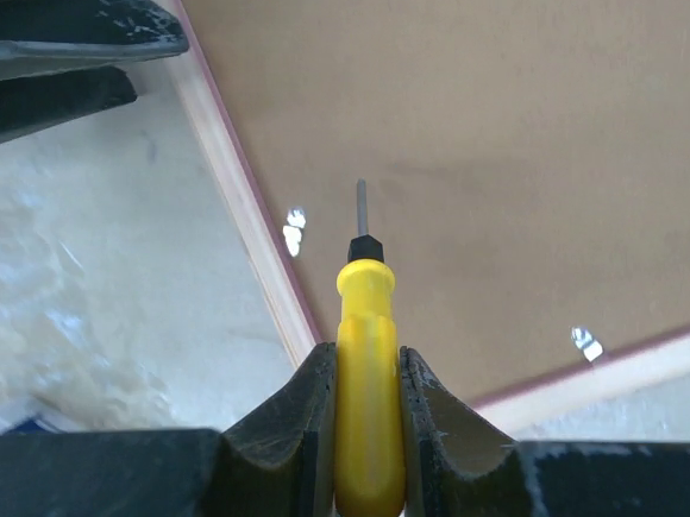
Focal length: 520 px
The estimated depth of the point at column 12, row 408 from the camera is 292 mm.
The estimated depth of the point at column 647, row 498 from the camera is 30 mm.
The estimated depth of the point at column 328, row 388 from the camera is 107 mm.
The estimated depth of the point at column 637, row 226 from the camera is 219 mm.
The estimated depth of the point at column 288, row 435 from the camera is 82 mm.
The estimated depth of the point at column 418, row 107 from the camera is 234 mm.
